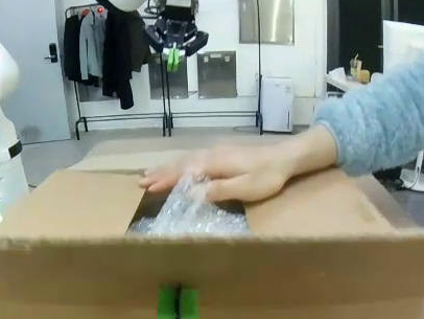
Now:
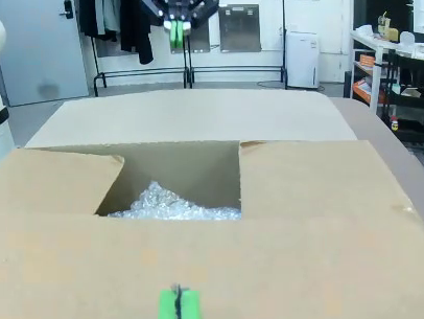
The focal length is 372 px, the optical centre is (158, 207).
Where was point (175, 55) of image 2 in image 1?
[155, 101]
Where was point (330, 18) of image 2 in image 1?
[304, 63]
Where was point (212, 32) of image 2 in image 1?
[190, 79]
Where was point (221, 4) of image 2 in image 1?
[200, 51]
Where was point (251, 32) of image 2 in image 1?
[227, 79]
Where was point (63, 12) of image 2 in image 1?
[48, 55]
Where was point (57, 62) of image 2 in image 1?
[41, 104]
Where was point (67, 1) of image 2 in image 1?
[52, 45]
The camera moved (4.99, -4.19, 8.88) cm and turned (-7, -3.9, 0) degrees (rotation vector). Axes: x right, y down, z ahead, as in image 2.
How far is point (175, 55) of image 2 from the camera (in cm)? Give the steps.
Same point in image 1: (155, 101)
Lens distortion: too large to triangulate
Depth by eye ≈ 385.4 cm
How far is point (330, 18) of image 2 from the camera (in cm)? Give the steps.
Same point in image 1: (304, 63)
Lens distortion: too large to triangulate
Depth by eye ≈ 333.3 cm
